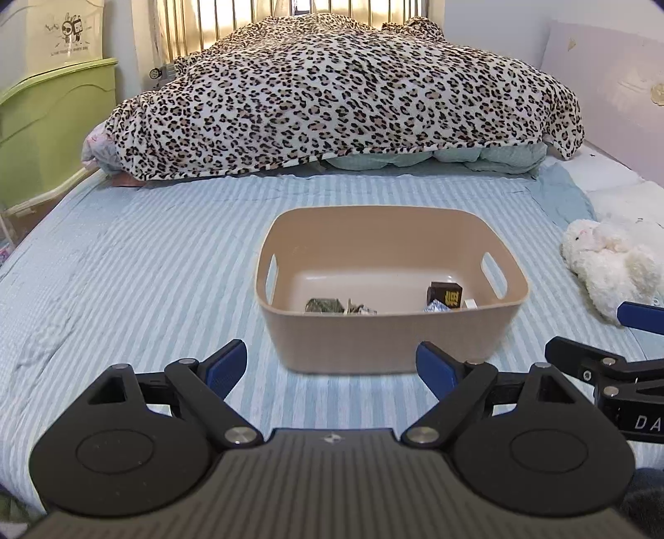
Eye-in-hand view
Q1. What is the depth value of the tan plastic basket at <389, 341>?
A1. About 0.290 meters.

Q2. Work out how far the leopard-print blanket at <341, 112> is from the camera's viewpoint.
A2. About 0.665 meters.

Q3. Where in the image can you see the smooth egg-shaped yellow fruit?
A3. No smooth egg-shaped yellow fruit visible.

